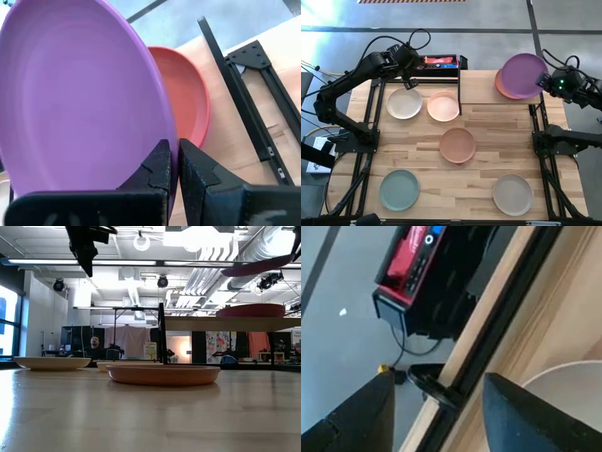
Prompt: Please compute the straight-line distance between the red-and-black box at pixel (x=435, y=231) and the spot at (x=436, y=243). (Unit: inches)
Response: 1.5

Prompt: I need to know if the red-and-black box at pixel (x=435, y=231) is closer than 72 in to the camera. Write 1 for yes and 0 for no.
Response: 1

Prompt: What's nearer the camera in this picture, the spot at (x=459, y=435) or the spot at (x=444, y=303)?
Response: spot at (x=459, y=435)

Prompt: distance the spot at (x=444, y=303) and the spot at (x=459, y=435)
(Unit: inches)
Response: 28.8

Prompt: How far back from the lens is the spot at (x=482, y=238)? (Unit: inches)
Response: 44.2

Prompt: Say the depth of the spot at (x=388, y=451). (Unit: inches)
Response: 3.5

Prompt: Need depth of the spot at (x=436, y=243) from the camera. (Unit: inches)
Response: 39.4

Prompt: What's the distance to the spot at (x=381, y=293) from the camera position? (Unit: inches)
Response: 41.8

